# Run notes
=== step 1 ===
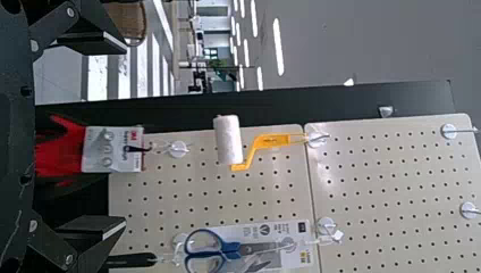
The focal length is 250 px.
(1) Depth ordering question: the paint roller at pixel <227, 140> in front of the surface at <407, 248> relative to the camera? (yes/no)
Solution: yes
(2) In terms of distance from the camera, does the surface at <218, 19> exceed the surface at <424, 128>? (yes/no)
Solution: yes
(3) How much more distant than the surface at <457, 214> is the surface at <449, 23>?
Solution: ~1111 mm
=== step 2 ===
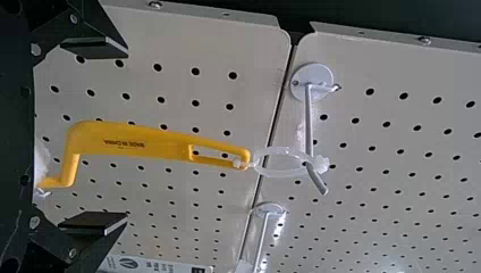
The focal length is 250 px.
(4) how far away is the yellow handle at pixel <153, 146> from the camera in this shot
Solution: ~125 mm
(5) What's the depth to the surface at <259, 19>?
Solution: ~173 mm
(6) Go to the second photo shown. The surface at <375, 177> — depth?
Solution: ~261 mm
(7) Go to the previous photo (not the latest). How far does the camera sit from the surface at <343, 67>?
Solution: ~2801 mm
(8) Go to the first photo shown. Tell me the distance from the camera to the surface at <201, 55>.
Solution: ~7947 mm
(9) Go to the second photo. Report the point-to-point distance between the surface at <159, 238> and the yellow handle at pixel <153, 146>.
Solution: ~278 mm
